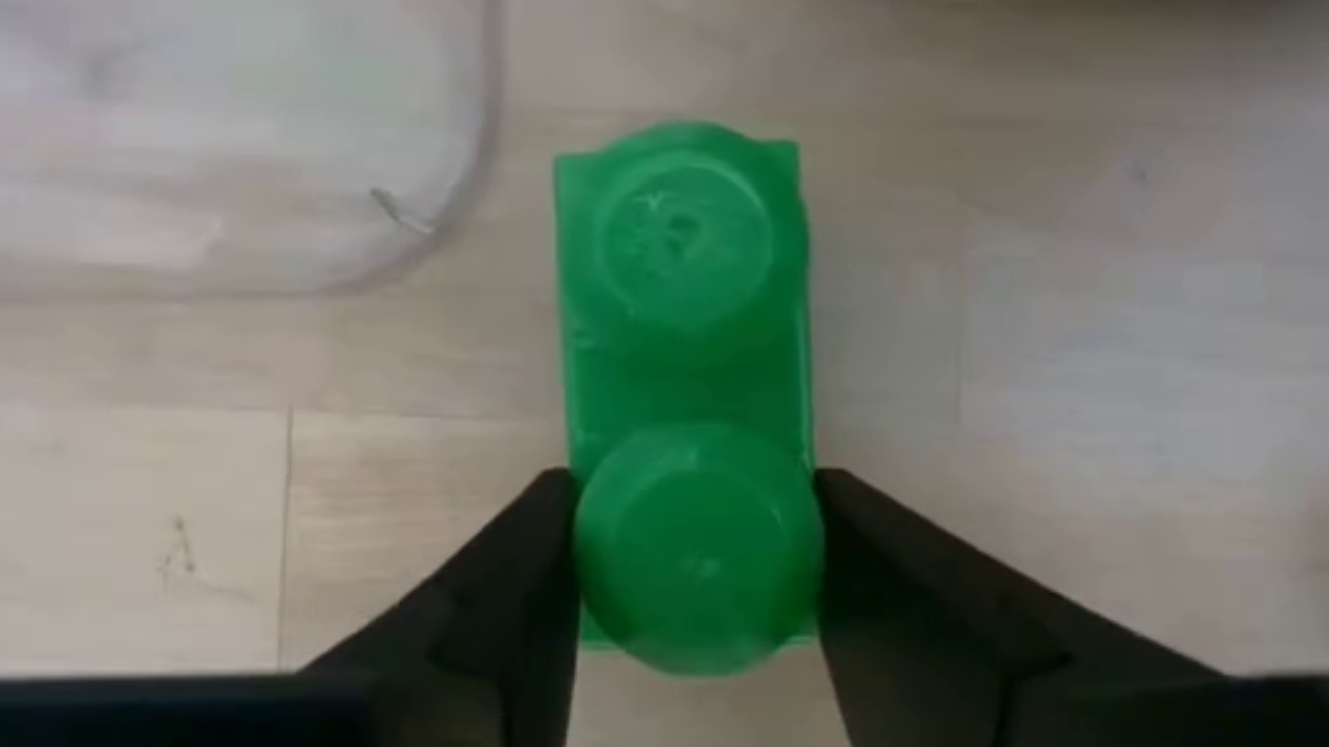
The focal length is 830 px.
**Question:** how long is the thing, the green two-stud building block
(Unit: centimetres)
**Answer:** 5.9

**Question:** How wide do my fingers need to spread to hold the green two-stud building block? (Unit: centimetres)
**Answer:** 2.9

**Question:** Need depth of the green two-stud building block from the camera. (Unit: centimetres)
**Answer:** 9.7

